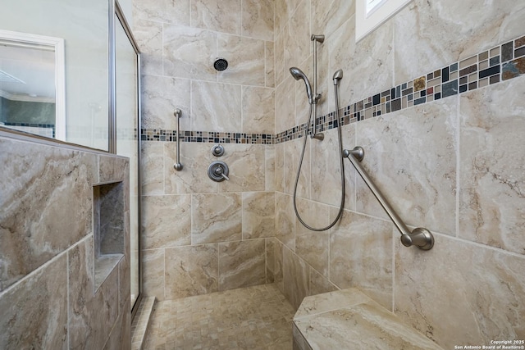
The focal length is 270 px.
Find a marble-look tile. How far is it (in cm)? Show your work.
Pixel: (413, 165)
Endpoints: (408, 109), (418, 225)
Size in pixels = √((418 - 408)² + (225 - 109)²) = 116 px
Physical size ≈ 42.5 cm
Depth = focal length · physical size / size in pixels = 270 · 42.5 / 116 = 98.9 cm
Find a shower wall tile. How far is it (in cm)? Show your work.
Pixel: (493, 165)
Endpoints: (493, 246), (495, 85)
Size in pixels = √((495 - 493)² + (246 - 85)²) = 161 px
Physical size ≈ 46.2 cm
Depth = focal length · physical size / size in pixels = 270 · 46.2 / 161 = 77.5 cm
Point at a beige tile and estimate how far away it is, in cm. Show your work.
Pixel: (362, 256)
Endpoints: (347, 211), (387, 308)
Size in pixels = √((387 - 347)² + (308 - 211)²) = 105 px
Physical size ≈ 47.7 cm
Depth = focal length · physical size / size in pixels = 270 · 47.7 / 105 = 122.7 cm
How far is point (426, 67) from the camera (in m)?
0.95
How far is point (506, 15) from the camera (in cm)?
75.1
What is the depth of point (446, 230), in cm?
88.9
